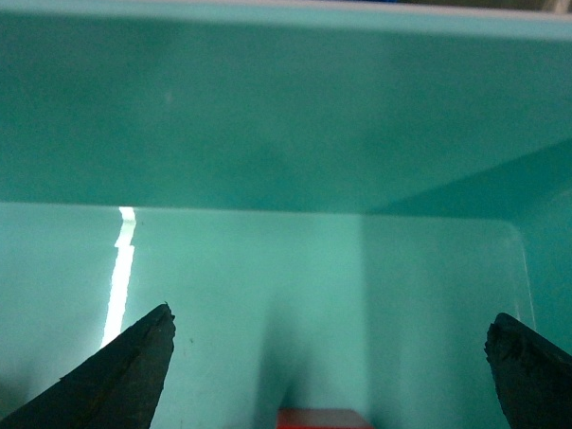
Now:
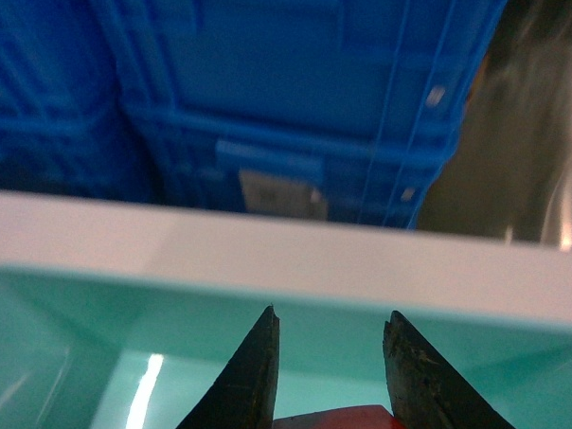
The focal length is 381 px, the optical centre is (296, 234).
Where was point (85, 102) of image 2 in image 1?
out of view
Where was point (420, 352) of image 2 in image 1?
on the gripper
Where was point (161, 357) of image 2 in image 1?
[6, 206]
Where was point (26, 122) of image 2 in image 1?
out of view
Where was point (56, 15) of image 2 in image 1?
out of view
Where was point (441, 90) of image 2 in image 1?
out of view
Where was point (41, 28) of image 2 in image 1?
out of view
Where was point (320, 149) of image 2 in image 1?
out of view
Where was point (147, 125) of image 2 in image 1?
out of view
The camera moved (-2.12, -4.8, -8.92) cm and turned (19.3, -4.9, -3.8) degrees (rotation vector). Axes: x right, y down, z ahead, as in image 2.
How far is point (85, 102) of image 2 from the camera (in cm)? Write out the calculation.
In image 1: out of view, so can't triangulate
Depth ≈ 33.7 cm
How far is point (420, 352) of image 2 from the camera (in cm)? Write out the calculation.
In image 1: it moves with the camera, so can't triangulate
Depth ≈ 8.0 cm
